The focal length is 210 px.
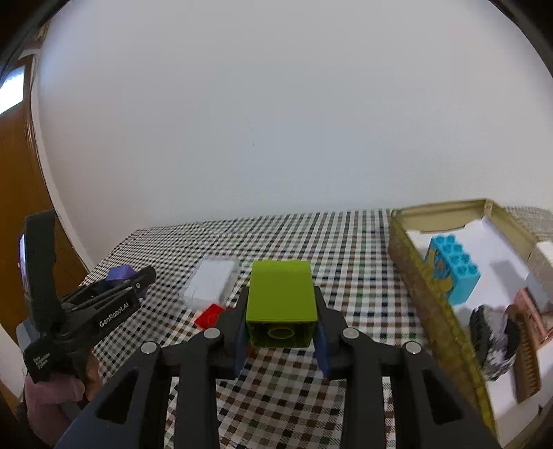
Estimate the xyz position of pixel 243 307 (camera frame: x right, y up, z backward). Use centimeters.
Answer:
(-1.8, -3.5, -9.7)

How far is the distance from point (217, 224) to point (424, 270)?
0.380 metres

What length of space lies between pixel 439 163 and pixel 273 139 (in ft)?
0.951

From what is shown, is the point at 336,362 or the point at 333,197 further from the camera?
the point at 333,197

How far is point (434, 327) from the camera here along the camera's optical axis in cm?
12.6

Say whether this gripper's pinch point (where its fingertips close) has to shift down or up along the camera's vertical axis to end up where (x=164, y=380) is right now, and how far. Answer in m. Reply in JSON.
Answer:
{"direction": "down", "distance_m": 0.019}

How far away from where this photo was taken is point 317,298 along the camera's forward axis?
104 millimetres

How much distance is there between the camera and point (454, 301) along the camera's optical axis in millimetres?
145

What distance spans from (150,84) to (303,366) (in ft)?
1.803

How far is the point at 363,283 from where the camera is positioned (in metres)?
0.213

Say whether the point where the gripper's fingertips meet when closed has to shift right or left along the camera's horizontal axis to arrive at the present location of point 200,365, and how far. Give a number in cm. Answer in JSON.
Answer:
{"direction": "left", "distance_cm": 2.7}

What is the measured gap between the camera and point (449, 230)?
0.233 meters

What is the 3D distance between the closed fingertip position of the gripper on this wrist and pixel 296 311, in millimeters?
40

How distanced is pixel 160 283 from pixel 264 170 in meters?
0.262

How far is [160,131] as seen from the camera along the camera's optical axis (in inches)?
14.61

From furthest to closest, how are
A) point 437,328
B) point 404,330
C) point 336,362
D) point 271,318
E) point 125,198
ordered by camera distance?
point 125,198, point 404,330, point 437,328, point 271,318, point 336,362

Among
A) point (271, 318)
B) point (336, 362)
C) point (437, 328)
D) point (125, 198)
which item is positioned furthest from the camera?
point (125, 198)

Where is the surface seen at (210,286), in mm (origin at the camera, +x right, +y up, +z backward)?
(-77, -58, -223)

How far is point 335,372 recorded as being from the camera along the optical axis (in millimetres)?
64

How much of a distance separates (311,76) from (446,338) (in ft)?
1.182

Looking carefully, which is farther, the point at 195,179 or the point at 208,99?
the point at 195,179

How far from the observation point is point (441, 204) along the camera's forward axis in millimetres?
223

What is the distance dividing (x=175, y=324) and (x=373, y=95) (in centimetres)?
41.5

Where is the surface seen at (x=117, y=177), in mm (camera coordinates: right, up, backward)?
(-484, 169, -480)

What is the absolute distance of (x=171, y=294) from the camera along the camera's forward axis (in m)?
0.265

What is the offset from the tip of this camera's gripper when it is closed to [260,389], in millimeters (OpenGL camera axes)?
(-17, -89, -9)

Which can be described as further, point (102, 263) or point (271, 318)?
point (102, 263)
